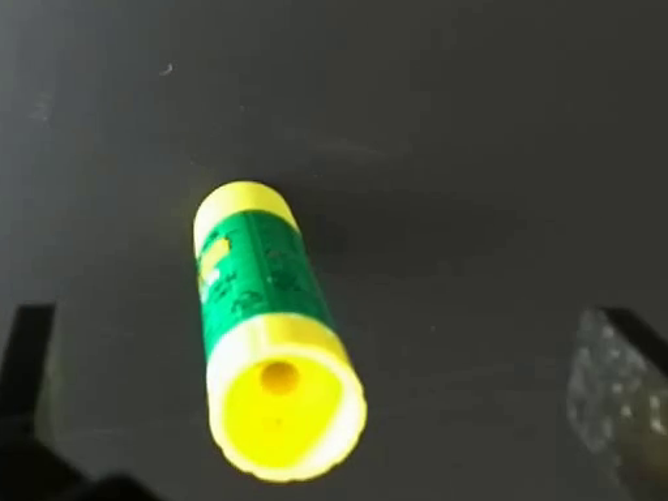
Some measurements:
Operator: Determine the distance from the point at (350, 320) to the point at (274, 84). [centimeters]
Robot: 8.2 centimeters
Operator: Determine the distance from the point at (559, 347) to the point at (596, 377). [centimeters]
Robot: 17.1 centimeters
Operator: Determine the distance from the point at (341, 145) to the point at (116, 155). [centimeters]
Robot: 6.8 centimeters
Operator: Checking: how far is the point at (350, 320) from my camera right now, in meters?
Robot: 0.318 meters
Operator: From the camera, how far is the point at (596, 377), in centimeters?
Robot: 16.5 centimeters
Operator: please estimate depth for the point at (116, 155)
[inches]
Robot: 11.2 inches
